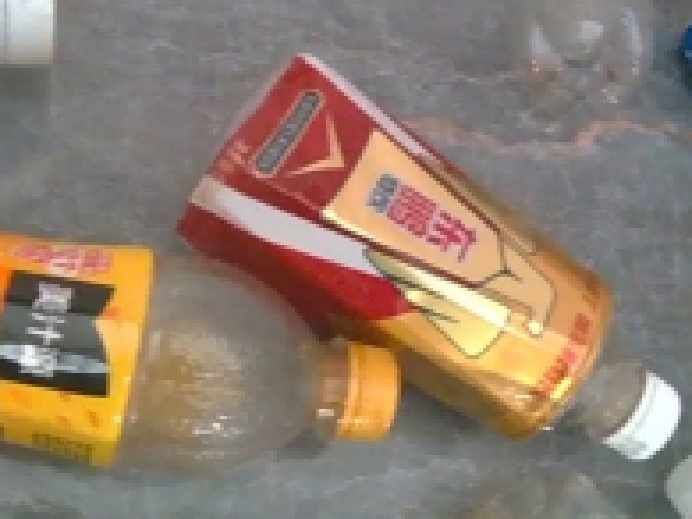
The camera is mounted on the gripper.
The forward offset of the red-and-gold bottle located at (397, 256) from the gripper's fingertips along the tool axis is 14.9 cm.
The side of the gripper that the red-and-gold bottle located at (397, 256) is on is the right.
